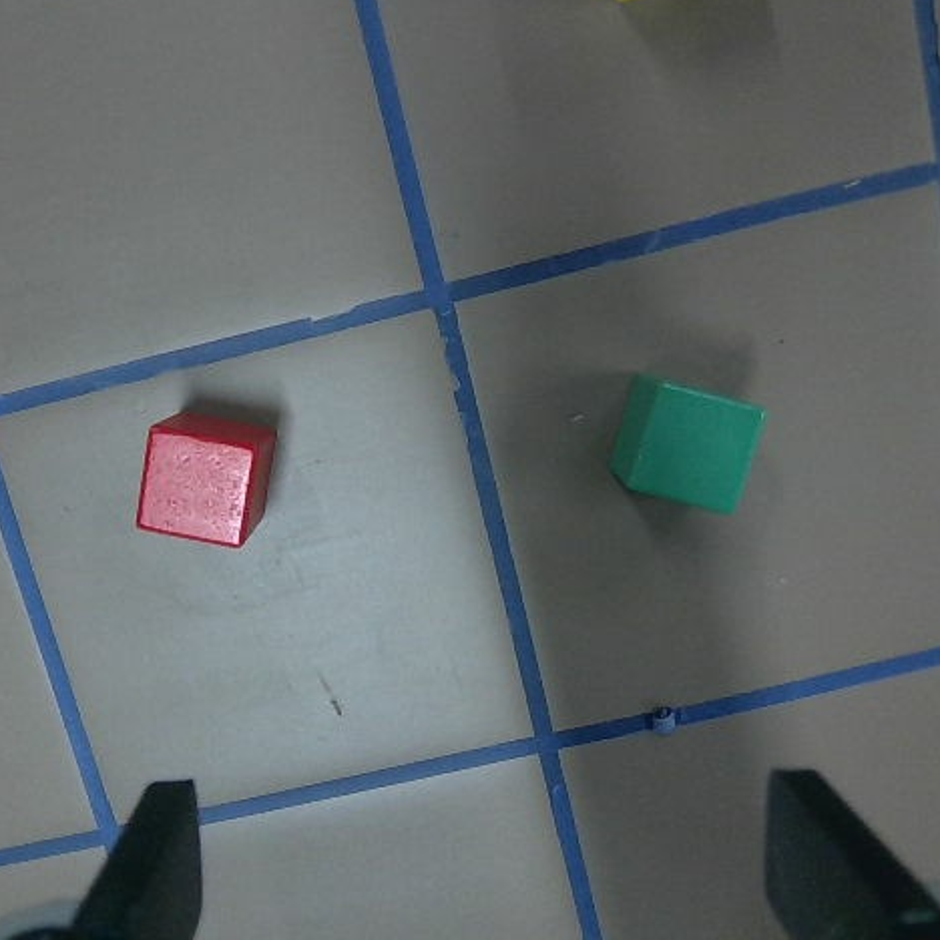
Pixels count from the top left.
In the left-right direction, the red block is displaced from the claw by 101 millimetres left.
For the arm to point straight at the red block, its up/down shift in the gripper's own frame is 27 millimetres up.
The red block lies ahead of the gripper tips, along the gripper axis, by 255 millimetres.
